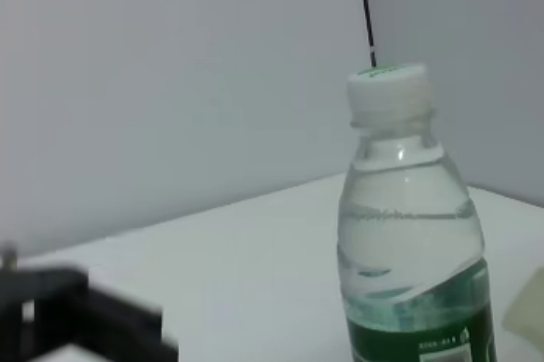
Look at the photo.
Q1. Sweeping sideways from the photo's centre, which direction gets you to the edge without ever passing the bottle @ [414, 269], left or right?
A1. left

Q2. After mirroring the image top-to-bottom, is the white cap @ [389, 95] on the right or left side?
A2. right

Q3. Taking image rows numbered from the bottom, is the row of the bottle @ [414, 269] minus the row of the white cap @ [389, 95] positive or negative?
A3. negative

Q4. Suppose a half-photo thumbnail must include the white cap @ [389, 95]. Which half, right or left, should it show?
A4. right

